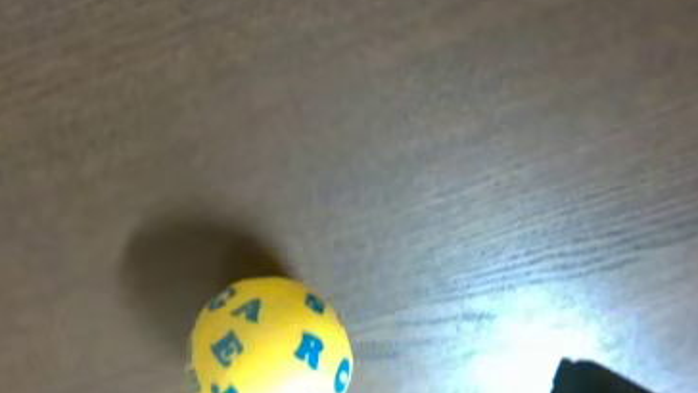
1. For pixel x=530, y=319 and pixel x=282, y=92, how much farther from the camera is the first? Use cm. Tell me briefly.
From the viewpoint, pixel x=530, y=319 is farther than pixel x=282, y=92 by approximately 5.2 centimeters.
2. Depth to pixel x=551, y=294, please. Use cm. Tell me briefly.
The z-distance from the camera to pixel x=551, y=294 is 32.1 centimeters.
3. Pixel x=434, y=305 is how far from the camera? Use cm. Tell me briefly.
Pixel x=434, y=305 lies at roughly 30.8 centimeters from the camera.
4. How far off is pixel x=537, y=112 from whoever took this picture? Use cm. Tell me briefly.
The camera sees pixel x=537, y=112 at a depth of 29.9 centimeters.
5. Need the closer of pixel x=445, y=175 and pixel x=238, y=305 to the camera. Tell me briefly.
The nearer to the camera, of pixel x=445, y=175 and pixel x=238, y=305, is pixel x=238, y=305.
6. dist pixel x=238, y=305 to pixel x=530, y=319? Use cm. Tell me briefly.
Taking depth into account, pixel x=238, y=305 and pixel x=530, y=319 are 15.4 centimeters apart.
